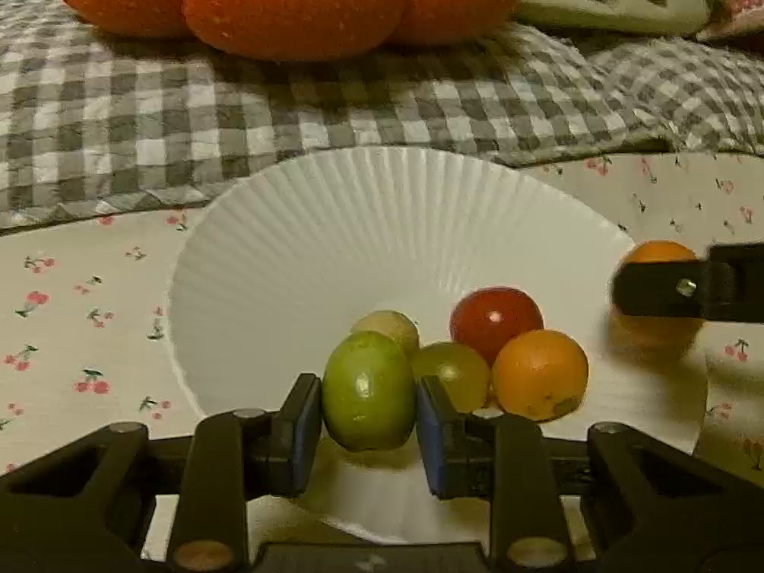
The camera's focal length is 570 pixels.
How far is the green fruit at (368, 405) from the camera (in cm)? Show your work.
Real span ≈ 3.2 cm
Opposite edges: (365, 330), (371, 450)
Span in the image = √((371 − 365)² + (450 − 330)²) = 120 px
Distance = focal length × real span ÷ span in the image = 570 × 3.2 ÷ 120 = 15.2 cm
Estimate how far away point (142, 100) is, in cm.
29.7
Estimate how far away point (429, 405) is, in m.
0.13
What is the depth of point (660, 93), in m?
0.45
